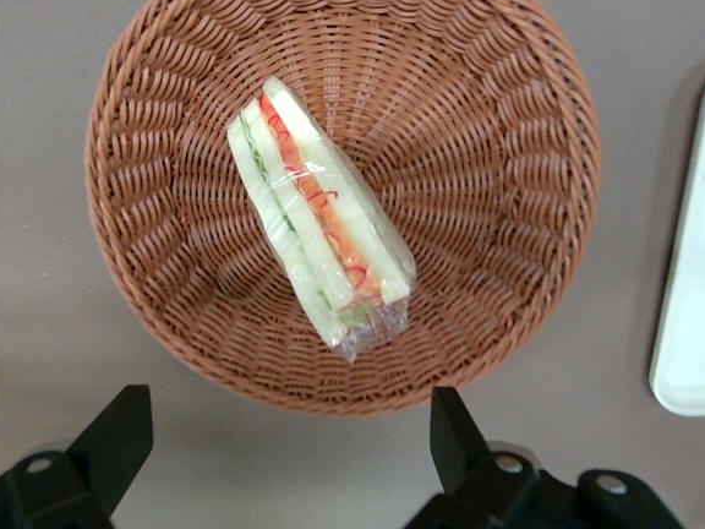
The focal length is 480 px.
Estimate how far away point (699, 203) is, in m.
0.319
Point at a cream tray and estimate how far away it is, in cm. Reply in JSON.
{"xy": [688, 307], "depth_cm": 34.5}
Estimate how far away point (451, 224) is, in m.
0.317
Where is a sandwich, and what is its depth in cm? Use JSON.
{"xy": [317, 232], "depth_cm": 22.9}
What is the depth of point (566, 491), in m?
0.101
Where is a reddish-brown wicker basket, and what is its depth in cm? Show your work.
Location: (487, 88)
Opposite edges: (87, 178), (599, 178)
Size in the image = 599 − 87 = 512 px
Actual size ≈ 28.7 cm
Depth = focal length × actual size / size in the image = 480 × 28.7 / 512 = 26.9 cm
